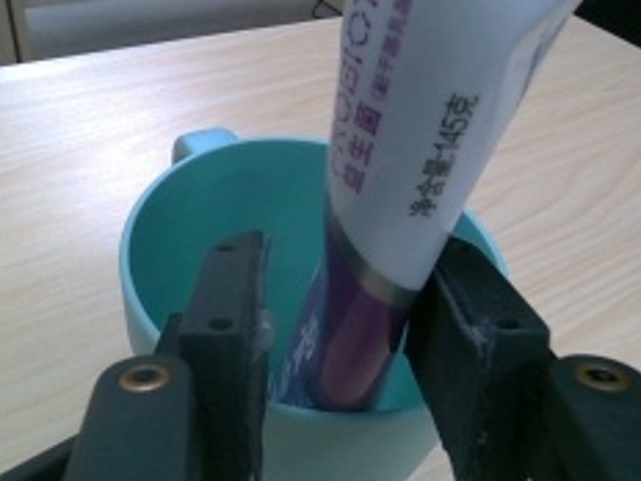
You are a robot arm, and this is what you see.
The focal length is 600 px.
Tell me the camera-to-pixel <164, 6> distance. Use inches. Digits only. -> 68
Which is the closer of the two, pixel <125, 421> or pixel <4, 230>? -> pixel <125, 421>
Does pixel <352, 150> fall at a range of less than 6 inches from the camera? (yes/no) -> yes
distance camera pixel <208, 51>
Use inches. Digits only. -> 16
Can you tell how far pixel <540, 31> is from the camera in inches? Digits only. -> 3
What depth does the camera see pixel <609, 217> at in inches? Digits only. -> 14
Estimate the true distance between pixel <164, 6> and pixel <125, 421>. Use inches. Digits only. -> 73
